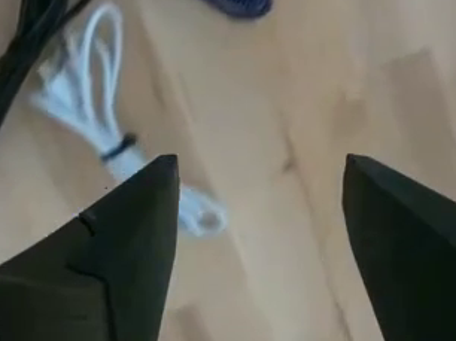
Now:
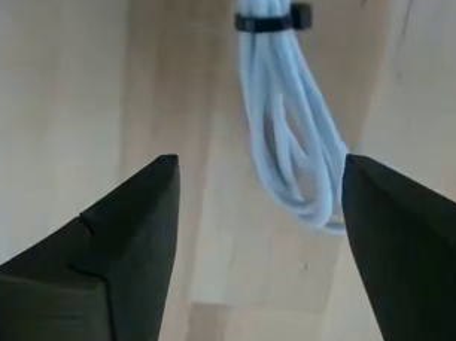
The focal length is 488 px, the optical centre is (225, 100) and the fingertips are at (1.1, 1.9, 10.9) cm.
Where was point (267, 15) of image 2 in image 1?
[111, 150]
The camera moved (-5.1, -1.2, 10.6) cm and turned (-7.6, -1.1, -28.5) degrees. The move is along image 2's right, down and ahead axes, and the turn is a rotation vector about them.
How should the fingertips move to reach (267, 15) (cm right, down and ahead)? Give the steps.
In image 1: (111, 150)
Lens distortion: small
Corrected for the turn = (111, 150) rotated by (7.6, 1.1, 28.5) degrees = (126, 30)
Parallax in x = 126 - 267 = -141 px
Pixels from centre = 126 - 225 = -99 px
Depth = (focal length * move right - pixels from centre * move ahead) / parallax = (488 * (-5.1) - (-99) * 10.6) / (-141) = (-2488.8 - (-1049.4)) / (-141) = -1439.4 / (-141) = 10.2 cm
Right of the camera = (x - centre x) * depth / focal length = (267 - 225) * 10.2 / 488 = 0.9 cm
Down from the camera = (y - centre y) * depth / focal length = (15 - 100) * 10.2 / 488 = -1.8 cm
Offset = (right, down, depth) - fingertips = (0.9, -1.8, 10.2) - (1.1, 1.9, 10.9) = (-0.2, -3.7, -0.7) cm
Between the fingers? no
